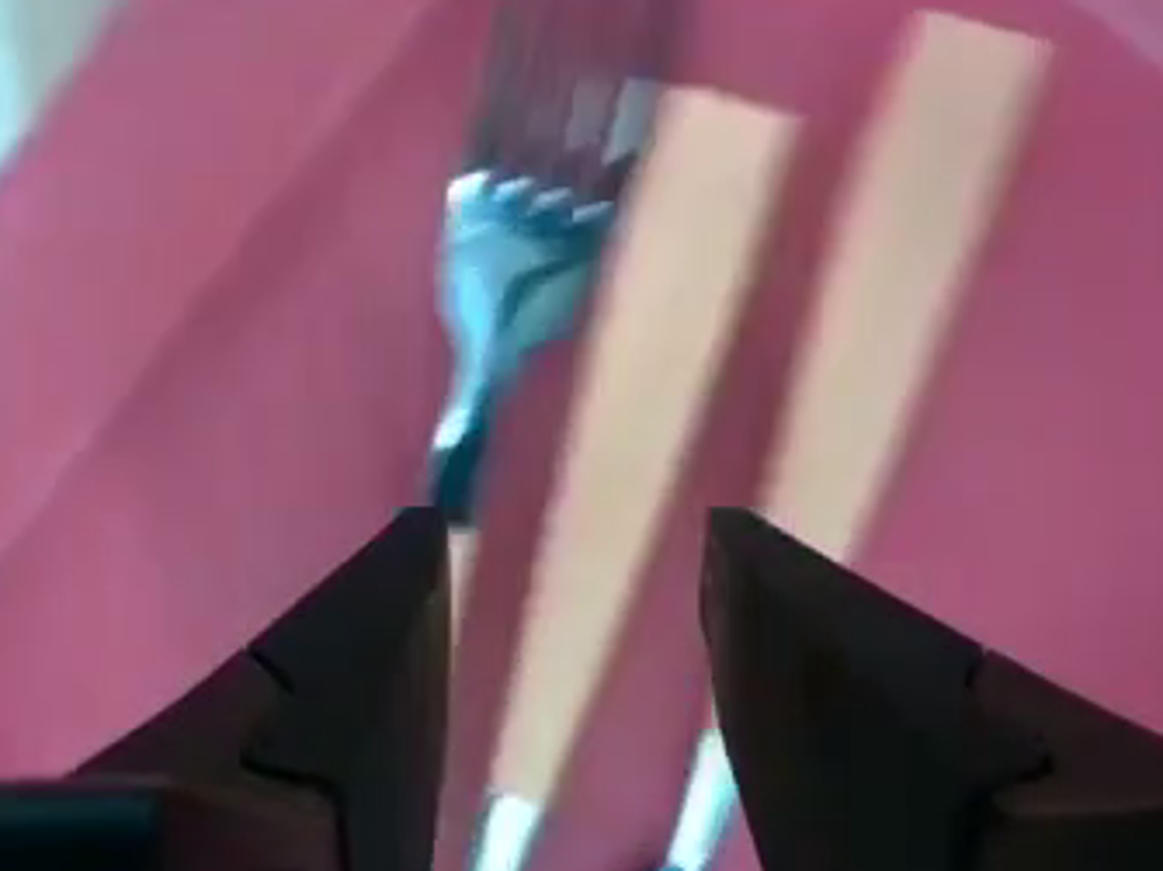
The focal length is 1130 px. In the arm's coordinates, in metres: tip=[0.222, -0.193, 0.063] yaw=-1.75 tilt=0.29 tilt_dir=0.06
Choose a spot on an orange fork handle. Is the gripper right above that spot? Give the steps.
Orange fork handle: at (619, 425)
Where the gripper would land: (569, 465)
Gap right in the picture ~ 0.007 m
Gap up in the picture ~ 0.005 m
Picture right, in the arm's axes = (cos(yaw), sin(yaw)) = (cos(-1.75), sin(-1.75)) = (-0.178, -0.984)
Picture up, in the arm's axes = (-sin(yaw), cos(yaw)) = (0.984, -0.178)
Move = gap right * picture right + gap up * picture up = 0.007 * (-0.178, -0.984) + 0.005 * (0.984, -0.178) = (0.004, -0.008) m
Target = tip + move = (0.222, -0.193) + (0.004, -0.008) = (0.226, -0.201) m
Distance to move = sqrt(0.004**2 + (-0.008)**2) = 0.009 m
Lined up (within 0.02 m)? 0.009 < 0.02, so yes
